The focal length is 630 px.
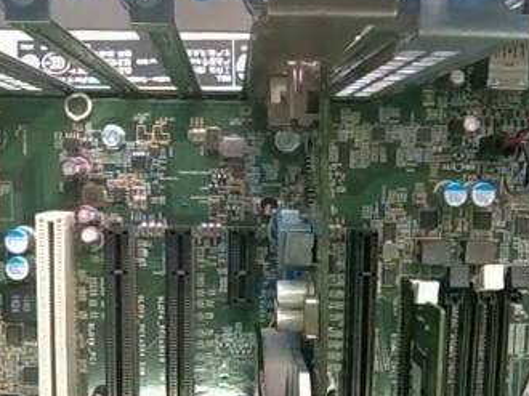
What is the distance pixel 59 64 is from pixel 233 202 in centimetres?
7.7

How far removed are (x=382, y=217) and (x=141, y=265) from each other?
84 mm

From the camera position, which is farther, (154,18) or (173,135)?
(173,135)

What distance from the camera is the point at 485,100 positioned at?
0.708ft

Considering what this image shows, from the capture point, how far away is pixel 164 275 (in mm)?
214

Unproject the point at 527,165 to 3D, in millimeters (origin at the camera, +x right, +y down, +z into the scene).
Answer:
(89, -11, 214)

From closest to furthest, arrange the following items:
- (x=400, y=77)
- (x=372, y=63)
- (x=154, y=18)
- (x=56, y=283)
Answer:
(x=154, y=18)
(x=372, y=63)
(x=400, y=77)
(x=56, y=283)

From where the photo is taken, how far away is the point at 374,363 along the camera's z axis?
0.705ft

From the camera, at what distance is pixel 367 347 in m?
0.214

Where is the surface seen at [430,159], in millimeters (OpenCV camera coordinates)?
(56, -13, 217)

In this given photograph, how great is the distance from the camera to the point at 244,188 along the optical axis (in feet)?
0.704

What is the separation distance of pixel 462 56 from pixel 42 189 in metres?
0.143

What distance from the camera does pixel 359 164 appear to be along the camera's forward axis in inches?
8.49

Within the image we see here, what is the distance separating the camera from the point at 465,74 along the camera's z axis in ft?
0.691

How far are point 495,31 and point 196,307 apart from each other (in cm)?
14.1

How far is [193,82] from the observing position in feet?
0.613

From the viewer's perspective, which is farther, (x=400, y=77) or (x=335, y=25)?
(x=400, y=77)

